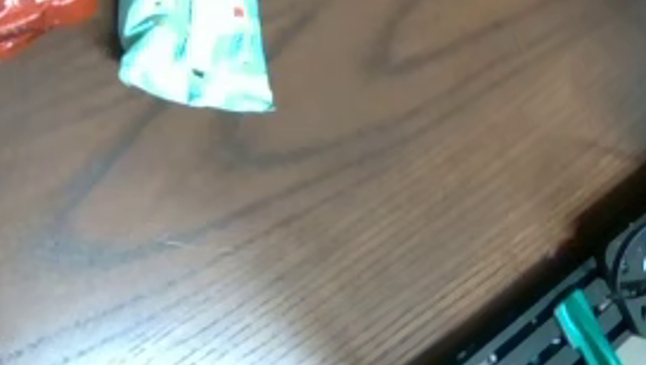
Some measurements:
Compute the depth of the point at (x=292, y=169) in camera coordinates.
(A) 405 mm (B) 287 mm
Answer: A
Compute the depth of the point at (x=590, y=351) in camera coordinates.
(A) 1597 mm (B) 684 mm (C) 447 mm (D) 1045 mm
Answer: C
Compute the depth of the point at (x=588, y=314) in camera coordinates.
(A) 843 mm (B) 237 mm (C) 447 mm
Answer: C
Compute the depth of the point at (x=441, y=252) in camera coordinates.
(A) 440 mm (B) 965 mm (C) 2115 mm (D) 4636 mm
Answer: A
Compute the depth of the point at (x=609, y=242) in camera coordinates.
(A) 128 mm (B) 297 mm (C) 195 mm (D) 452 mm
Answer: D
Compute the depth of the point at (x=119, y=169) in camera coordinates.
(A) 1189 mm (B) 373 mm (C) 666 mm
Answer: B
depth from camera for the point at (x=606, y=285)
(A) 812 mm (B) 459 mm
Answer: B
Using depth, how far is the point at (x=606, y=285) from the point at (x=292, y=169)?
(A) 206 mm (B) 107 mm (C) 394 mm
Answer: A
